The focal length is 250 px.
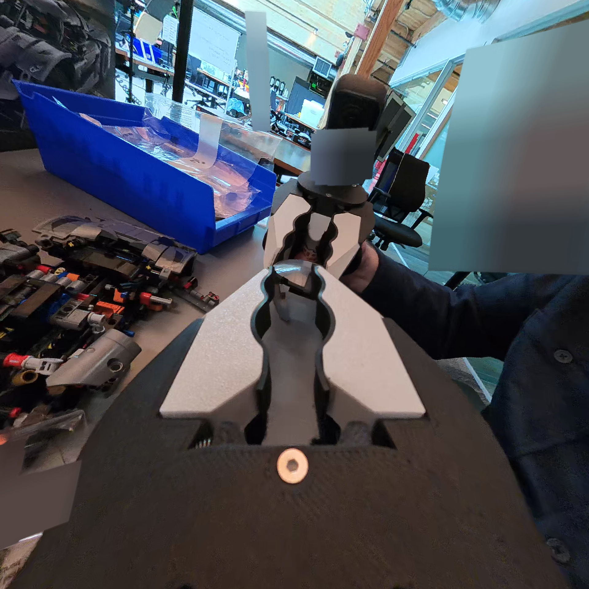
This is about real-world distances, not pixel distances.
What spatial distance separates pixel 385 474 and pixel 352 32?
7070 mm

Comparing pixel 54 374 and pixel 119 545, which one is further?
pixel 54 374

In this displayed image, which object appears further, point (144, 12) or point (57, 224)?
point (144, 12)

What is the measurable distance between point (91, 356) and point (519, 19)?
14.912 ft

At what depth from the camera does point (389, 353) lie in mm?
79

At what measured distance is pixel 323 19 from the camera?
4725mm

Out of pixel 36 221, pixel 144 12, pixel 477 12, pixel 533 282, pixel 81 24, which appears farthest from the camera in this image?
pixel 477 12

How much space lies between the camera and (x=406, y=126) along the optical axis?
5.092 ft

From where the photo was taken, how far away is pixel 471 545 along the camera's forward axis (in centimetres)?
4.0

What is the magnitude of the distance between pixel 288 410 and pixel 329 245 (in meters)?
0.15

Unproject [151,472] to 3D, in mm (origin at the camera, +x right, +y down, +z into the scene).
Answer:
(-28, 35, 48)

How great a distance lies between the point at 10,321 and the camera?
0.14 metres

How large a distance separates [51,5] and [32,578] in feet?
2.03

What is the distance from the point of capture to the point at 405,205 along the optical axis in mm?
2255

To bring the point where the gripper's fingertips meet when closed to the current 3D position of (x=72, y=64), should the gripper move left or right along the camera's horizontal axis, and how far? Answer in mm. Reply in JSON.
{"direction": "left", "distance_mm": 361}

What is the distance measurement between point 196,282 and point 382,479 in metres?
0.27

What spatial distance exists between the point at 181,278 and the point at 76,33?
451mm

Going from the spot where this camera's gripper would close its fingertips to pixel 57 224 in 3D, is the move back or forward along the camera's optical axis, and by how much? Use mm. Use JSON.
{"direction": "forward", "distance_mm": 72}

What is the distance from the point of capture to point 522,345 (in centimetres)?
29.3

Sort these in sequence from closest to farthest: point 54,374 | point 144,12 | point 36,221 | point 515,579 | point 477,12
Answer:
point 515,579 < point 54,374 < point 36,221 < point 144,12 < point 477,12

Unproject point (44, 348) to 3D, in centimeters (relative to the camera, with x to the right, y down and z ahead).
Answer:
(-16.1, 3.4, 15.9)

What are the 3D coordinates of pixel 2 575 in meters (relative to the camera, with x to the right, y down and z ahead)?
(-0.131, 0.126, 0.111)

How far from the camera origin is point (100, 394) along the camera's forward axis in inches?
6.96

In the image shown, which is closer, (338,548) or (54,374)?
(338,548)

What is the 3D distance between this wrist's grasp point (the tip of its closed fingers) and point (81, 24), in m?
0.58

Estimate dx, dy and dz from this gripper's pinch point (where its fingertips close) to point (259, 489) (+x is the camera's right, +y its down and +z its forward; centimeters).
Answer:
(-0.7, 5.2, -10.6)

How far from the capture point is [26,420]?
0.13 m
